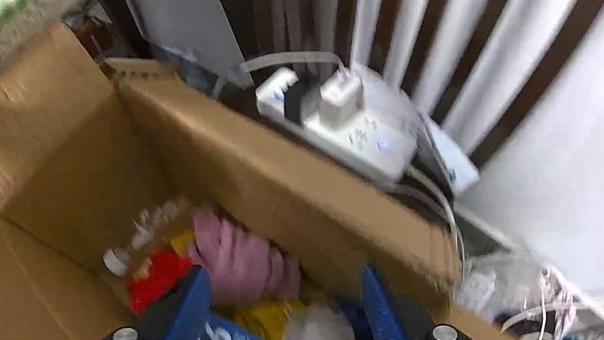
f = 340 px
Is the cardboard box located at (x=71, y=150) sitting left or right of the purple cloth located at (x=248, y=271) in the photo? Answer: left
To reach the purple cloth located at (x=248, y=271), which vertical direction in the picture must the cardboard box located at (x=71, y=150) travel? Answer: down
Is the purple cloth located at (x=248, y=271) narrow enough to be grasped by fingers that can open only to 8 cm? Yes or no? Answer: no
